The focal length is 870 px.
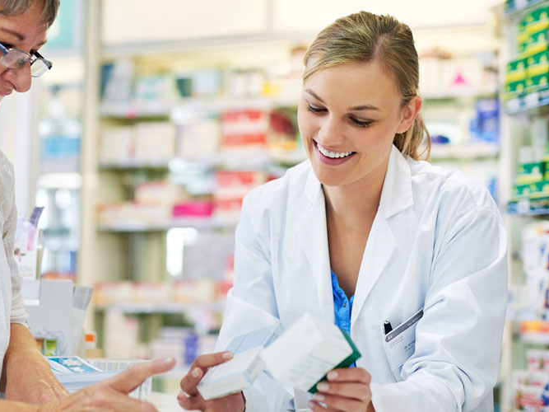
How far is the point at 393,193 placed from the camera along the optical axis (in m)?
2.08

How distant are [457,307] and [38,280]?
1.12 m

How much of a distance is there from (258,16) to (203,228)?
1.35 metres

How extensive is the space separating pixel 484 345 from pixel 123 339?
12.6 feet

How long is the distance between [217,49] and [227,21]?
0.18 meters

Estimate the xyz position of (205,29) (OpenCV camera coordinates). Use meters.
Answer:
(-0.43, -1.10, 5.37)

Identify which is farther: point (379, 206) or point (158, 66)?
point (158, 66)

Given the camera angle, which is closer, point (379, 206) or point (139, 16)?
point (379, 206)

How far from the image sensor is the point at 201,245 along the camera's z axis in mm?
5251

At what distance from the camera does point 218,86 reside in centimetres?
531

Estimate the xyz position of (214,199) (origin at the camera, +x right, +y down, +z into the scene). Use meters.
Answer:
(-0.37, -0.04, 5.28)

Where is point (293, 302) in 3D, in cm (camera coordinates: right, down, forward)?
(4, 23, 205)

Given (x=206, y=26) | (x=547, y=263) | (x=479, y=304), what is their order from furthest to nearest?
1. (x=206, y=26)
2. (x=547, y=263)
3. (x=479, y=304)

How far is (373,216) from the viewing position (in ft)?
7.07

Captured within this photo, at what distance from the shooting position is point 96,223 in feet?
17.8

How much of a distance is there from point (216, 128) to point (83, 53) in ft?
3.50

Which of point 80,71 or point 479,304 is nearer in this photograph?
point 479,304

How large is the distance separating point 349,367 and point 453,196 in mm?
669

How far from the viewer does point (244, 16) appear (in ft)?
17.3

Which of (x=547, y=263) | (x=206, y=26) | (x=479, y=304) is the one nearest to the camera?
(x=479, y=304)

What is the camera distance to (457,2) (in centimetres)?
488

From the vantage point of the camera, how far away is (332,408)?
1.50m

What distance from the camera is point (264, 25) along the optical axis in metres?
5.23
